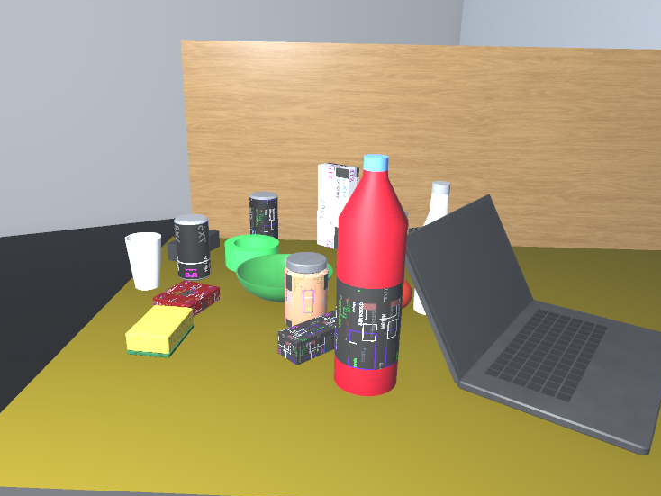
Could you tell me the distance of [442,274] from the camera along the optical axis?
790 millimetres

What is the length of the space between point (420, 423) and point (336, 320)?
0.544 feet

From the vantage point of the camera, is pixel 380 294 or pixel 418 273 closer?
pixel 380 294

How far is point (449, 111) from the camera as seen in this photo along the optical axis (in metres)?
1.452

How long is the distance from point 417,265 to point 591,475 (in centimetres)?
31.8

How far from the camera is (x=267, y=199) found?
123.9cm

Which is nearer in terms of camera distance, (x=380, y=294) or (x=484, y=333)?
(x=380, y=294)

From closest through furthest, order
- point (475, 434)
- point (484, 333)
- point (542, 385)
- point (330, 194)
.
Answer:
point (475, 434), point (542, 385), point (484, 333), point (330, 194)

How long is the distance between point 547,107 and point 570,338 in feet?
2.628

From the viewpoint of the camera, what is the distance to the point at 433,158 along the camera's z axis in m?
1.494

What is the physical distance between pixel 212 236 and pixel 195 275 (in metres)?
0.189

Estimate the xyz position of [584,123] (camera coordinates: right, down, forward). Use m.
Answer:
(0.678, -0.331, 1.456)

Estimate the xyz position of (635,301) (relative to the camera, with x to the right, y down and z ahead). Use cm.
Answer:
(57.8, 10.1, 103.6)

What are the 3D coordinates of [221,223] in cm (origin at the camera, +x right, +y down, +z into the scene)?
(-31.8, -7.0, 156.7)

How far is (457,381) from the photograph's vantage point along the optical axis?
2.425ft

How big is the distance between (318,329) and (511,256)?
0.401m

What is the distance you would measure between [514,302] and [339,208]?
1.512 ft

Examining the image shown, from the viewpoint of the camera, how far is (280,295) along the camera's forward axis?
0.940m

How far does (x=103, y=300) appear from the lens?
271.3 centimetres

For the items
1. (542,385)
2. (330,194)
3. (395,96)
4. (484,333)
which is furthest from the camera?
(395,96)

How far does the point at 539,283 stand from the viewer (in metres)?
1.110

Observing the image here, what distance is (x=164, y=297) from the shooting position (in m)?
0.938
